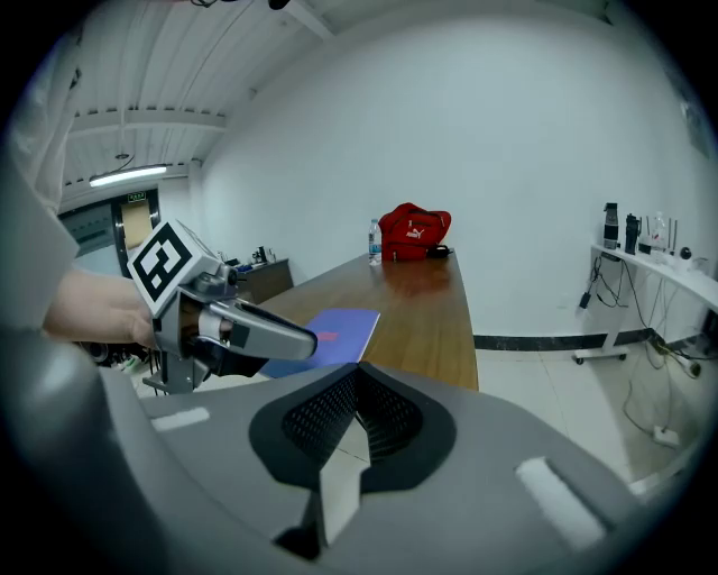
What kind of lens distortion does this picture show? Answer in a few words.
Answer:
Wide fisheye distortion with dark corners.
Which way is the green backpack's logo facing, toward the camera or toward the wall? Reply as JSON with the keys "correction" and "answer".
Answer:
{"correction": "The backpack is red, not green.", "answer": "toward the camera"}
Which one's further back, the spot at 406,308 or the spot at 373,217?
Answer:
the spot at 373,217
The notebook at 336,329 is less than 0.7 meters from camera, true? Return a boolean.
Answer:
true
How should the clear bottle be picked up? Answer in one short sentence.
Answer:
Grip it gently around the middle and keep it upright so it isn't crushed or tipped over.
